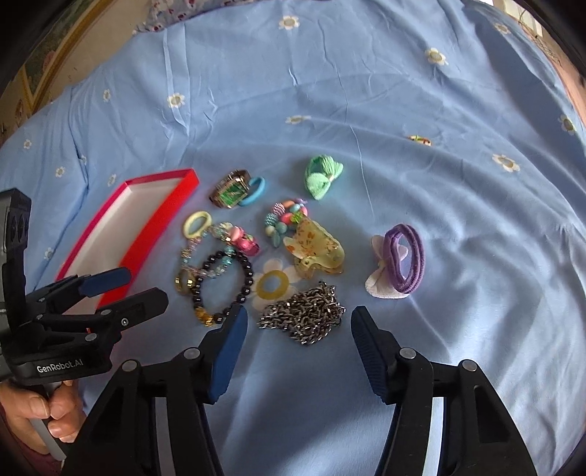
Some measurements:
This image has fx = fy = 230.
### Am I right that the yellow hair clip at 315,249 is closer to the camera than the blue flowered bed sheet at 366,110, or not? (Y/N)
Y

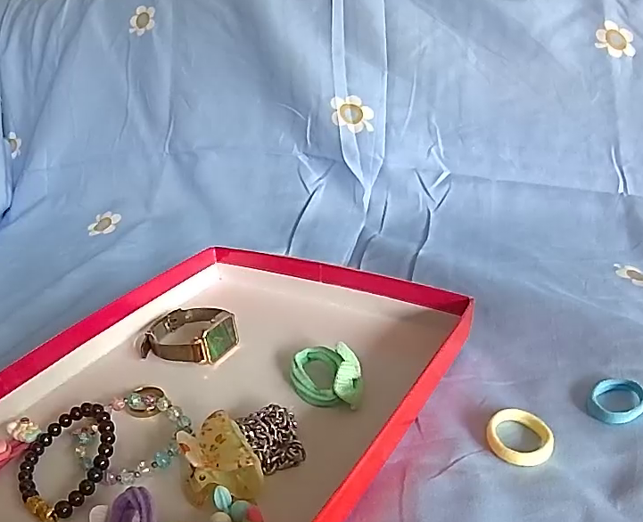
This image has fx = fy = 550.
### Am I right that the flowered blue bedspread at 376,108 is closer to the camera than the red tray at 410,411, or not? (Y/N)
N

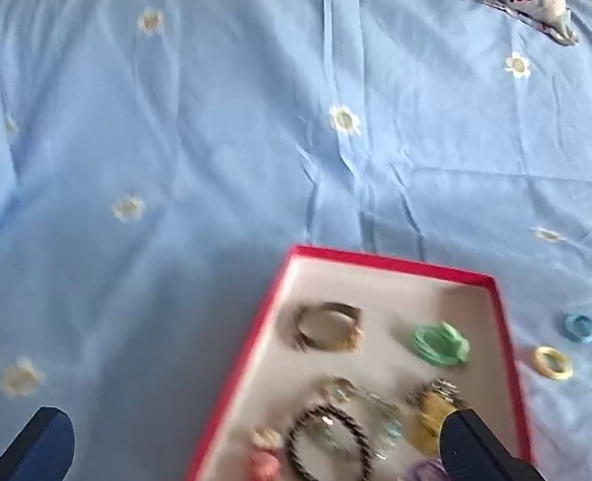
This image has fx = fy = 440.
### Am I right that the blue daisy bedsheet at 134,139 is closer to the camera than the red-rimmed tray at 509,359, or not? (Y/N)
N

